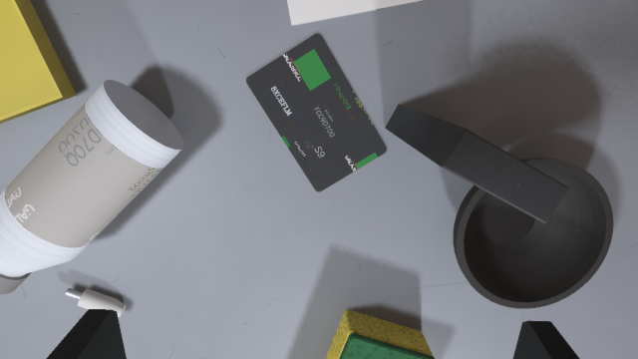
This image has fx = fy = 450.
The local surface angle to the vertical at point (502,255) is 54°.
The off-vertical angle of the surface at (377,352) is 90°.
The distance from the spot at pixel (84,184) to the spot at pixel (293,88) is 13 centimetres.
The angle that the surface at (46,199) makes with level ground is 5°.
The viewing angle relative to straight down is 14°.
